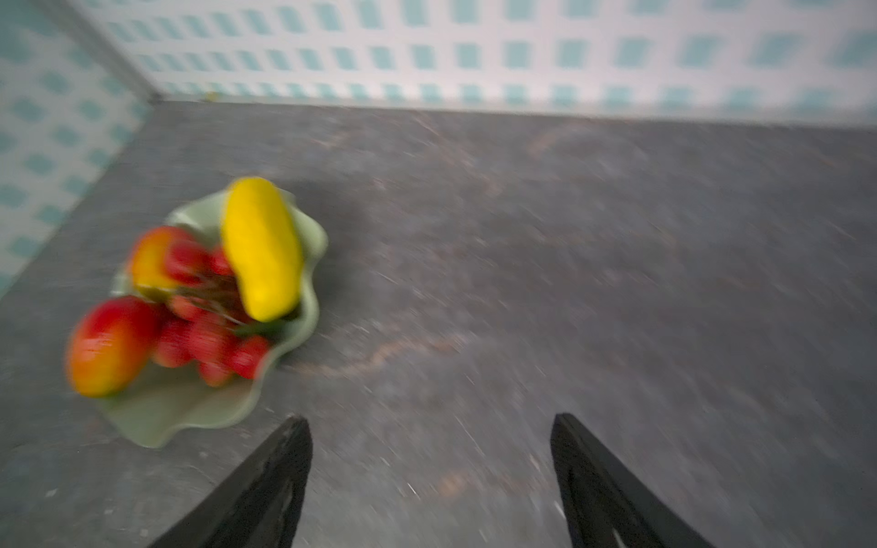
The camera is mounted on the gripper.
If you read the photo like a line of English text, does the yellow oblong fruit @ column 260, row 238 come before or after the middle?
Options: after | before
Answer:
before
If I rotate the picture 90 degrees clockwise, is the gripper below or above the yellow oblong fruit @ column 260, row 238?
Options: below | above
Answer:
below
